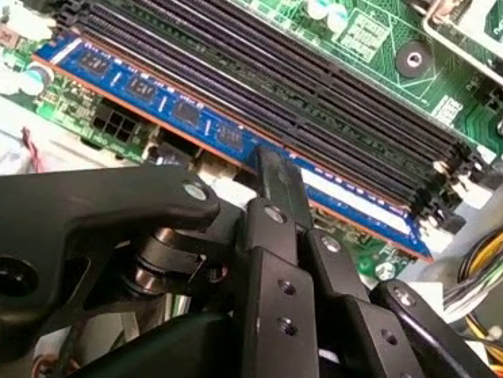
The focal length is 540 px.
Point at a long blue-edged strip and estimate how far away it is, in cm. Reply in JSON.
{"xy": [154, 99], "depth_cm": 15.6}
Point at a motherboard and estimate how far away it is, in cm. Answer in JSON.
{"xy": [177, 15], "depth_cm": 16.4}
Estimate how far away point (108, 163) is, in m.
0.206
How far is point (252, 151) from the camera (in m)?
0.167
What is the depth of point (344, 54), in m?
0.175
